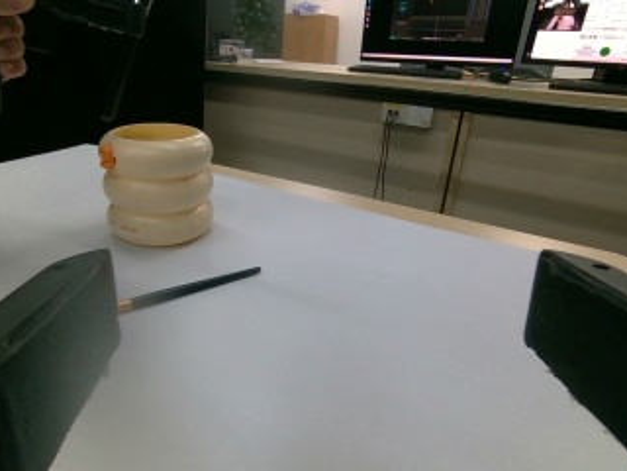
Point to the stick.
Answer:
[189,289]

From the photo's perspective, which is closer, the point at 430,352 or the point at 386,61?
the point at 430,352

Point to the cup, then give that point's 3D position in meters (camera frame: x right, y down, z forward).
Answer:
[157, 183], at (-0.135, -0.045, 0.360)

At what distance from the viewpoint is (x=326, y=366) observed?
0.27 metres

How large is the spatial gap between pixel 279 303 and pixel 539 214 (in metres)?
1.40

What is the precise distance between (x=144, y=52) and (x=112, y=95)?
126.2cm

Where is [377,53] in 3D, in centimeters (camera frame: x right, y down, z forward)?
(26.7, -76.9, 182.1)

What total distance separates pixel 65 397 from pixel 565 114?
1.18 metres

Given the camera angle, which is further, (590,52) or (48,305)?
(590,52)

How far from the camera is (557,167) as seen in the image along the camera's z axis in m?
1.41

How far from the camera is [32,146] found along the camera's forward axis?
1.34 meters

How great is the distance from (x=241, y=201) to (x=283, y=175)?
1295 millimetres

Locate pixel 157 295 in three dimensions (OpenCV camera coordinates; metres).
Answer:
(-0.117, 0.045, 0.313)

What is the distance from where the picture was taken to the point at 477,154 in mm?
1485

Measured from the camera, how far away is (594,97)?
1.11 meters

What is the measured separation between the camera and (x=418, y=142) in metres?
1.52

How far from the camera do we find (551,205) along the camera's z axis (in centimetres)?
145.1

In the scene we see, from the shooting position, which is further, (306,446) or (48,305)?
(306,446)

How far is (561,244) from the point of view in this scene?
51.6 centimetres
